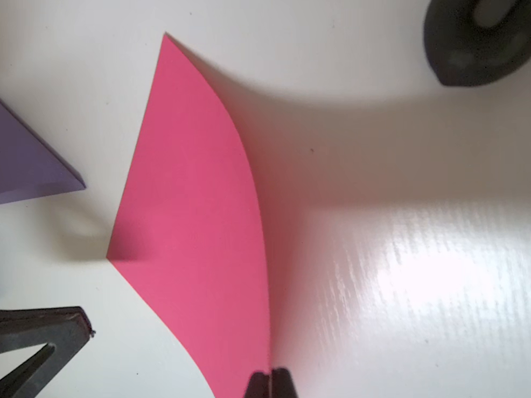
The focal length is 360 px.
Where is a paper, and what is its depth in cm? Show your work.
Position in the image: (188, 242)
Endpoints: (163, 39), (198, 367)
Size in pixels = sqrt((198 - 163)**2 + (367 - 39)**2) = 330 px
True size ~ 15.8 cm
Depth = focal length * true size / size in pixels = 360 * 15.8 / 330 = 17.2 cm
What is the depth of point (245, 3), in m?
0.121
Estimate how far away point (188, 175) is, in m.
0.158
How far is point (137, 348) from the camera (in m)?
0.232
